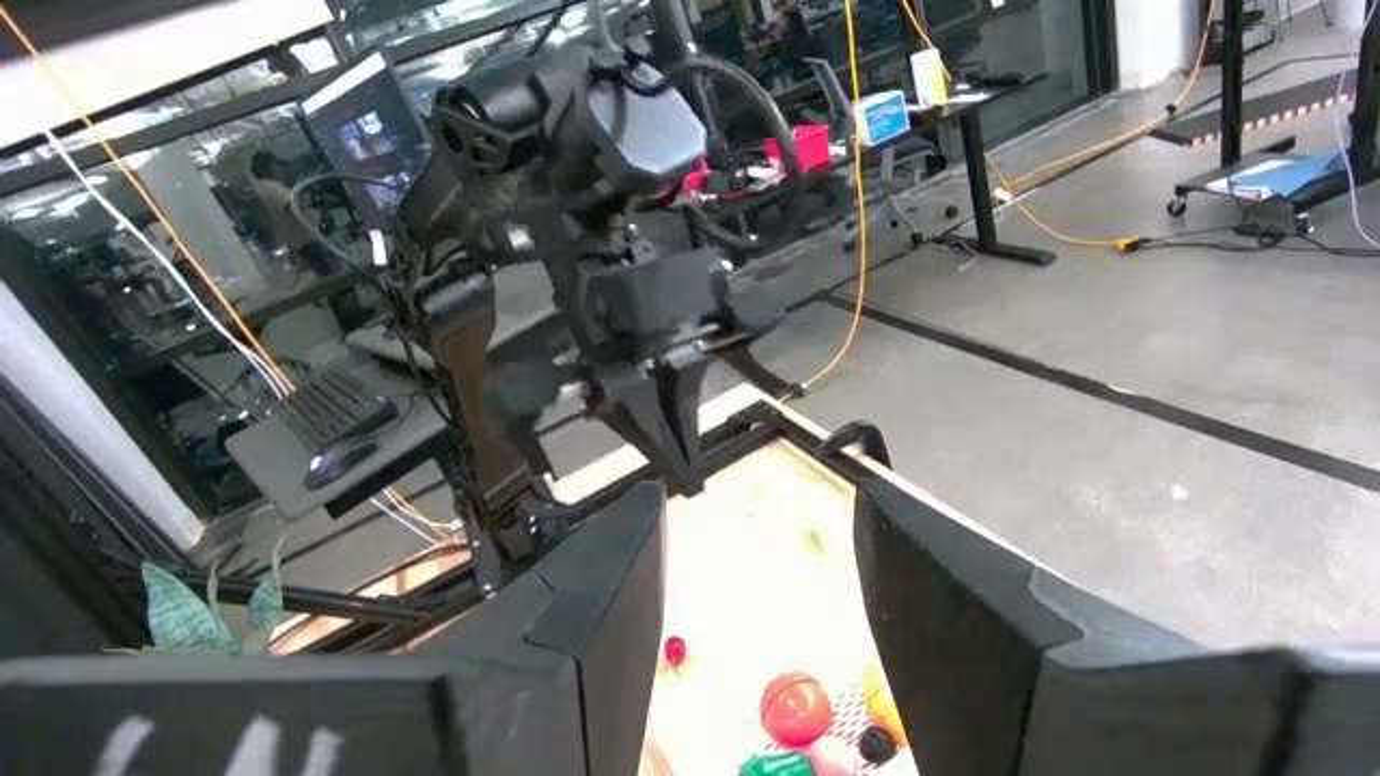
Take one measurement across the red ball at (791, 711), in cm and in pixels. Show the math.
True size ~ 5.0 cm
Edge pixels: (768, 729), (822, 689)
Apparent size = sqrt((822 - 768)**2 + (729 - 689)**2) = 67 px
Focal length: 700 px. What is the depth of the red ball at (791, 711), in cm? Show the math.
Distance from the camera = focal length * true size / apparent size = 700 * 5.0 / 67 = 52.2 cm
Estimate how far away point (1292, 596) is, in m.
1.452
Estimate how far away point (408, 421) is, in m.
1.259
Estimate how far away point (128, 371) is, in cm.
331.0
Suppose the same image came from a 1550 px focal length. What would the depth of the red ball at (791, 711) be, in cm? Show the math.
Distance from the camera = focal length * true size / apparent size = 1550 * 5.0 / 67 = 115.7 cm
